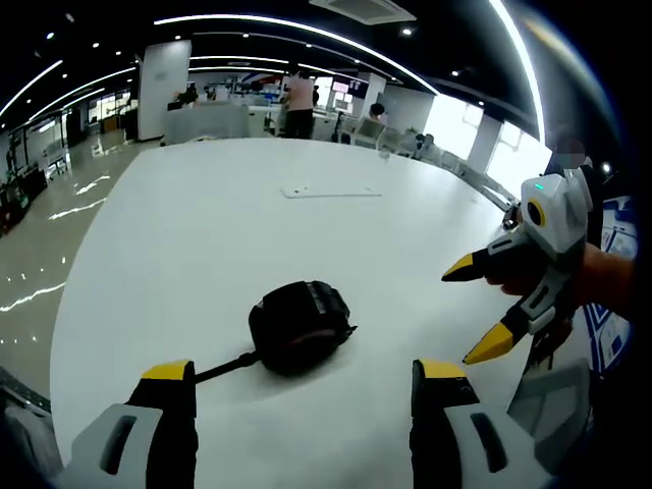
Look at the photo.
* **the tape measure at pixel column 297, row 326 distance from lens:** 15.0 cm
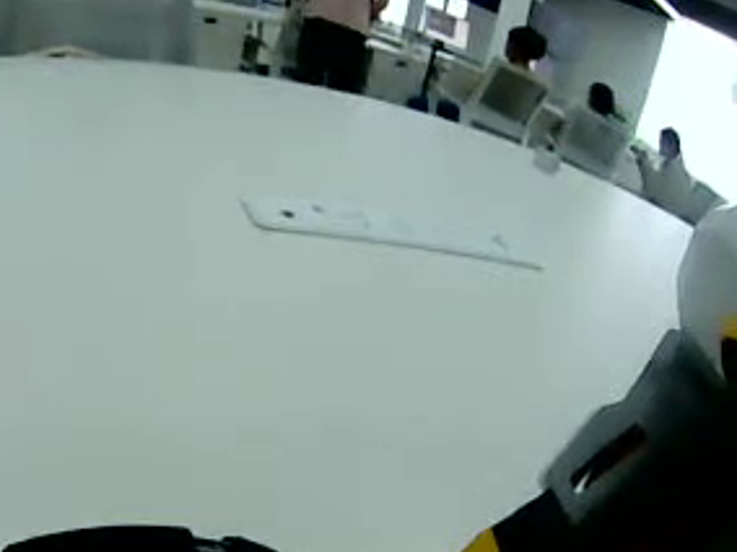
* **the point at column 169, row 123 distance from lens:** 54.6 cm
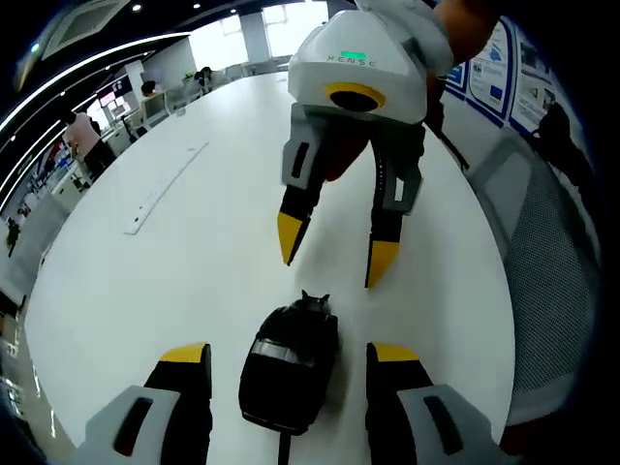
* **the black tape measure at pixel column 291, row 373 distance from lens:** 8.4 cm
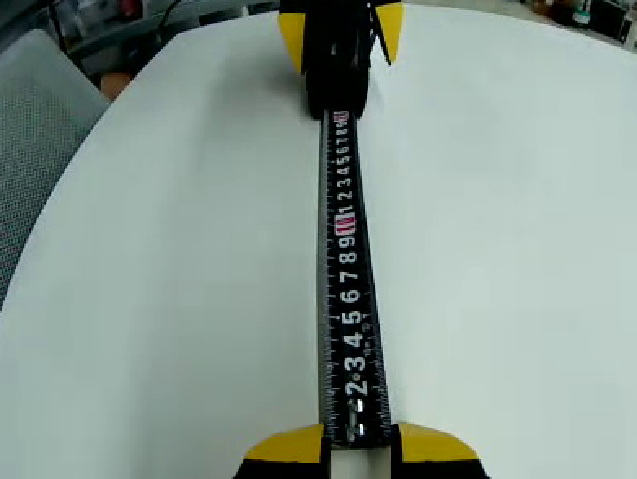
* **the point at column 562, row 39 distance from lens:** 40.2 cm
